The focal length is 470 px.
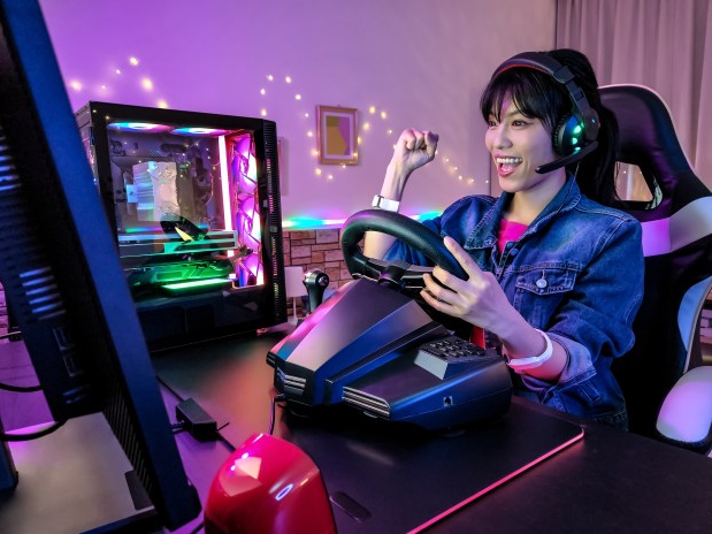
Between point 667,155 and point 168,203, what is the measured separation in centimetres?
133

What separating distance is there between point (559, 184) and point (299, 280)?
1143 millimetres

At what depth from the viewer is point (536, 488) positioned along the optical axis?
47 cm

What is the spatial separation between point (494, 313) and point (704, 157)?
9.77ft

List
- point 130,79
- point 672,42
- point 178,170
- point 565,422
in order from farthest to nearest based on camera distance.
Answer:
point 672,42
point 130,79
point 178,170
point 565,422

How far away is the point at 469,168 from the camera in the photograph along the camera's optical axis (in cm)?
317

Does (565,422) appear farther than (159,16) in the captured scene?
No

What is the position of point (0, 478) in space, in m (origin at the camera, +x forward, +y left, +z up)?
(0.45, 0.34, -0.20)

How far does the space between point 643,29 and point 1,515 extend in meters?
3.81

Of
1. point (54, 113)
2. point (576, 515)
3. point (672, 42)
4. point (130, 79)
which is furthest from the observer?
point (672, 42)

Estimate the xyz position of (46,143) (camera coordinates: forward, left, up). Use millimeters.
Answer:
(247, 162, 65)

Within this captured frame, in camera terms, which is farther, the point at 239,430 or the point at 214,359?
the point at 214,359

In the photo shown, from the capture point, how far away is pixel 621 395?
0.93 metres

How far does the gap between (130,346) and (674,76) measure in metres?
3.60

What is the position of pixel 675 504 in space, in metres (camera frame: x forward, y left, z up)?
(0.44, -0.29, -0.22)

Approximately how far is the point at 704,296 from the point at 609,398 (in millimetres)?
310

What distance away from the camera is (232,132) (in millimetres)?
1486

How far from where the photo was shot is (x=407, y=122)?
2.81 metres

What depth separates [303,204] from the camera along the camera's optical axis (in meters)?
2.47

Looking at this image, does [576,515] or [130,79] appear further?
[130,79]

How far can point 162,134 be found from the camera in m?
1.41

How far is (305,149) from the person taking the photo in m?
2.45

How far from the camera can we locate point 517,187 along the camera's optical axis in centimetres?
104
